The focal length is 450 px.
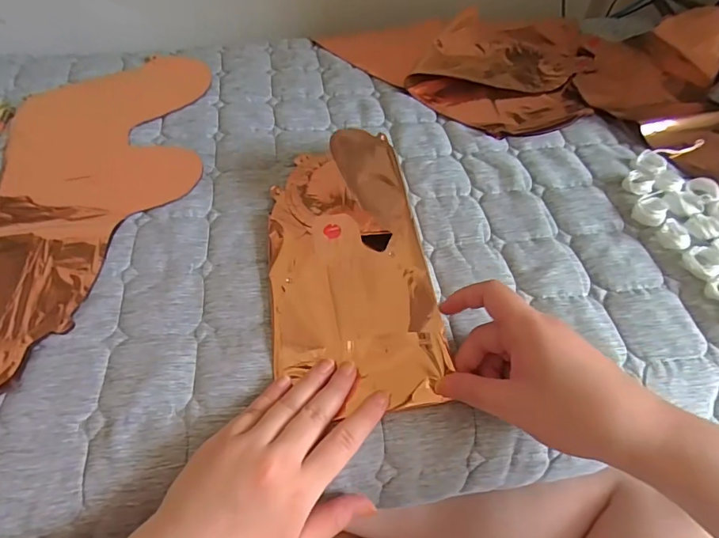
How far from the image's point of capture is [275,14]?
0.793 m

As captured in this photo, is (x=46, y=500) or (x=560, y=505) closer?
(x=46, y=500)

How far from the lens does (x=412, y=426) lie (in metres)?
0.309

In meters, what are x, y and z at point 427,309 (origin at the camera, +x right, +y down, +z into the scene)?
(0.052, 0.031, 0.338)

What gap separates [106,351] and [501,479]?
319 millimetres

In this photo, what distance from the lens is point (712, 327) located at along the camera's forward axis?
0.349 metres

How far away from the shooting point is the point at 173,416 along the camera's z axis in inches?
12.26

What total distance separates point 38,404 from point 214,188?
0.241 m

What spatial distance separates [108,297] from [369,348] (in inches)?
8.72

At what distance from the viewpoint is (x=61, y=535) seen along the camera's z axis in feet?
0.932

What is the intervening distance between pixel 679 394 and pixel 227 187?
0.432m

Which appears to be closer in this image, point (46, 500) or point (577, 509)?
point (46, 500)

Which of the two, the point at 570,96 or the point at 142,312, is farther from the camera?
the point at 570,96

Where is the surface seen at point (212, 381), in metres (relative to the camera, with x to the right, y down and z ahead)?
(-0.108, 0.083, 0.326)

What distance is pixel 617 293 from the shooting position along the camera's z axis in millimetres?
372

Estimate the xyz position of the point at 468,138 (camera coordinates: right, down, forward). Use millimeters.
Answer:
(122, -146, 500)

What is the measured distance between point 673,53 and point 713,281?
40.5 centimetres

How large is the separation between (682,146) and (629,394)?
38.1cm

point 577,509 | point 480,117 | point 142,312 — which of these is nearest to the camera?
point 142,312

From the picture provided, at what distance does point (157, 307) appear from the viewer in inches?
14.36

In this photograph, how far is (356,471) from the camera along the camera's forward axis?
1.009 feet

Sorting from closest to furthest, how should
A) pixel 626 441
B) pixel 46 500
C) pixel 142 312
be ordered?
pixel 626 441 → pixel 46 500 → pixel 142 312

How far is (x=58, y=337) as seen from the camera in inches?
13.65
